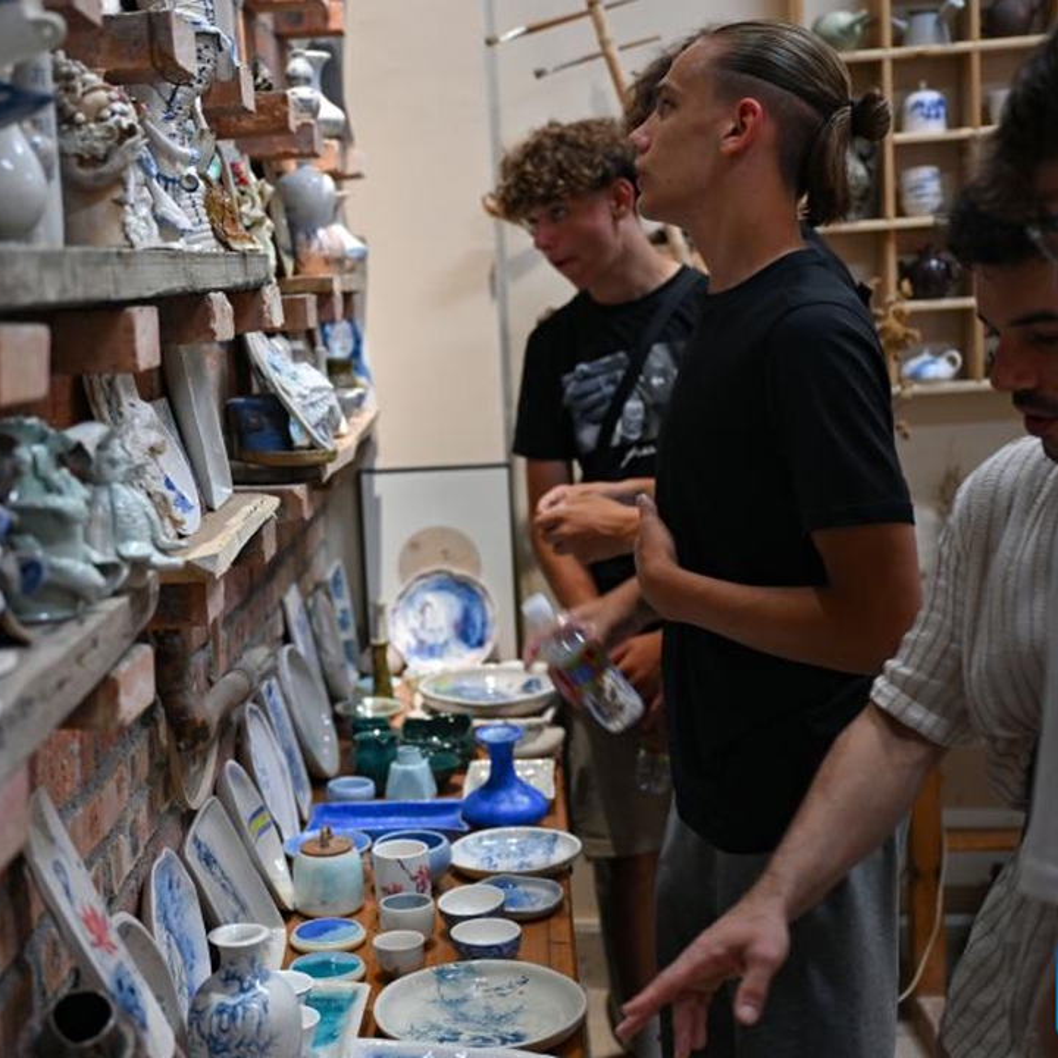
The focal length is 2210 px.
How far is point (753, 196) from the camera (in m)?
2.199
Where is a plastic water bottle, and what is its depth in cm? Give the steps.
Position in the image: (582, 667)
Edges: (526, 600), (632, 725)
Apparent span = √((632 - 526)² + (725 - 600)²) = 164 px
Real span ≈ 19.5 cm
Distance from the camera = focal length × real span / apparent span = 2210 × 19.5 / 164 = 262.8 cm
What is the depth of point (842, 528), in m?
2.033
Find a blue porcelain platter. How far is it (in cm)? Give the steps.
Position in the image: (390, 817)
Edges: (306, 823), (462, 817)
Apparent span = √((462 - 306)² + (823 - 817)²) = 156 px
Real span ≈ 20.0 cm
Distance from the camera = focal length × real span / apparent span = 2210 × 20.0 / 156 = 283.3 cm
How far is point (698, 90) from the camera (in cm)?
222.7
